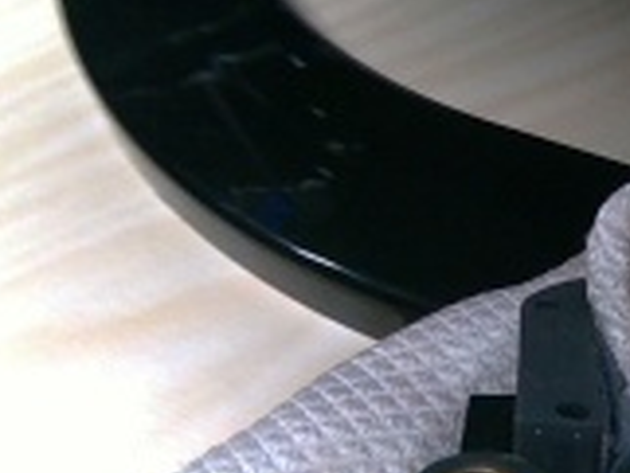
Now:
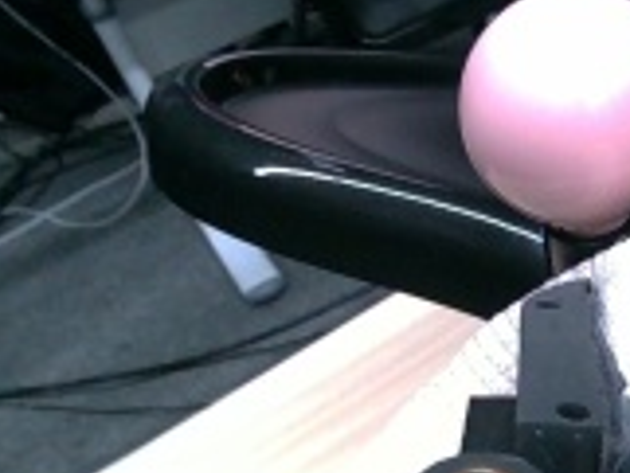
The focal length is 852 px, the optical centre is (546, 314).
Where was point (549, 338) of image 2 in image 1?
on the gripper
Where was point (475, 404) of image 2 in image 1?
on the gripper
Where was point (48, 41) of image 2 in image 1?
out of view
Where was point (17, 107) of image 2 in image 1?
out of view
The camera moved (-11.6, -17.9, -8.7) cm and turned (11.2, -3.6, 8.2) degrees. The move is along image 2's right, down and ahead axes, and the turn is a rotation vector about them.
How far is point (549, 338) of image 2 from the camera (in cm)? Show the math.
Same point in image 1: it moves with the camera, so can't triangulate
Depth by eye ~ 9.4 cm
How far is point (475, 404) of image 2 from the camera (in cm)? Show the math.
Same point in image 1: it moves with the camera, so can't triangulate
Depth by eye ~ 9.2 cm
